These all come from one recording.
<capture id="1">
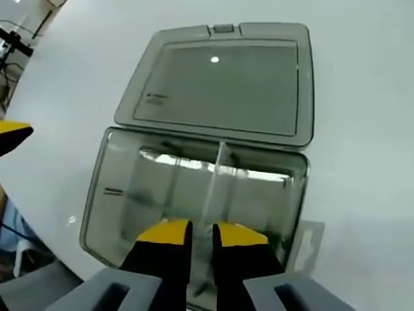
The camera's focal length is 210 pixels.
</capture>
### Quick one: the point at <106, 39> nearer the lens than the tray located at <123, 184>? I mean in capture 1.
nope

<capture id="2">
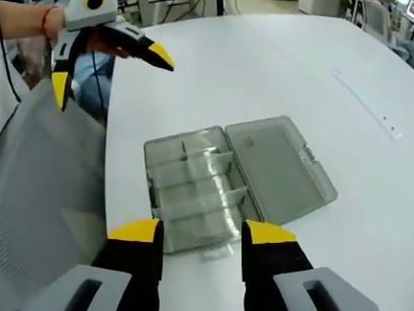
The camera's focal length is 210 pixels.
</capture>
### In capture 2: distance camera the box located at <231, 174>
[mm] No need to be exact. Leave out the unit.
287

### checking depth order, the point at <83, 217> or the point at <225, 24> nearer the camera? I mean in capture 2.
point at <83, 217>

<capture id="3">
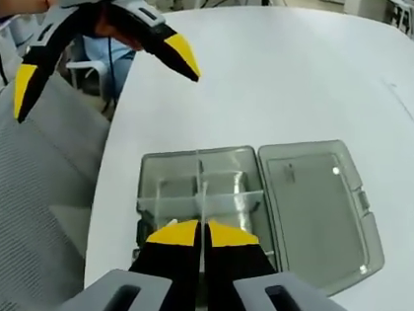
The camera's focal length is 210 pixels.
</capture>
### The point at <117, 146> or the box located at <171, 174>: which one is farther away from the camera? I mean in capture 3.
point at <117, 146>

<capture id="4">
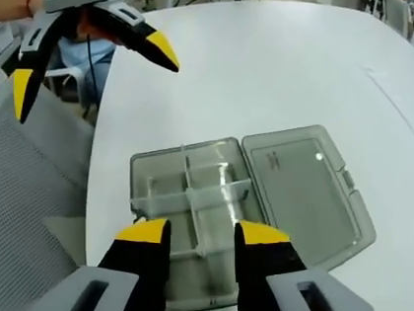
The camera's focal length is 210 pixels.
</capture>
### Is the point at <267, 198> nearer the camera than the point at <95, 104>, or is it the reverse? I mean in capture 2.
point at <267, 198>

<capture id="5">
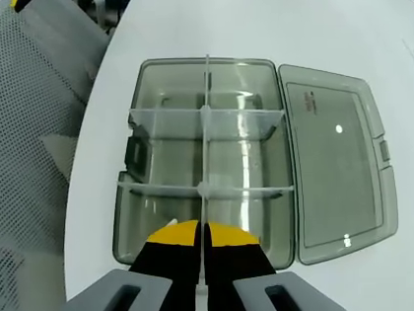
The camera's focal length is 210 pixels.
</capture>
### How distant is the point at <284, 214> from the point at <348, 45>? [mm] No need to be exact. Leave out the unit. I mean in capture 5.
270

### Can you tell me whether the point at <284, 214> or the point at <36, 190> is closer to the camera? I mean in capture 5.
point at <284, 214>

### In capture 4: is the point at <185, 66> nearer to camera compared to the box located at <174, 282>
nope

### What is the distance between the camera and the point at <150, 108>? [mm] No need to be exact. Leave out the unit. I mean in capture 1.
178

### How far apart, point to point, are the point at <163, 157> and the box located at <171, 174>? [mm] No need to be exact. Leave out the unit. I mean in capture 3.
37

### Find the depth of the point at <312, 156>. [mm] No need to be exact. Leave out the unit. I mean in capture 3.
216

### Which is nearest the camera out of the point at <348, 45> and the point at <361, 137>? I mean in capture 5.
point at <361, 137>

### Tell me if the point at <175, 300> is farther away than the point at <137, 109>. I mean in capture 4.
nope

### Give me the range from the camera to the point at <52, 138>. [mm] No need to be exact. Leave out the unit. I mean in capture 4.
228

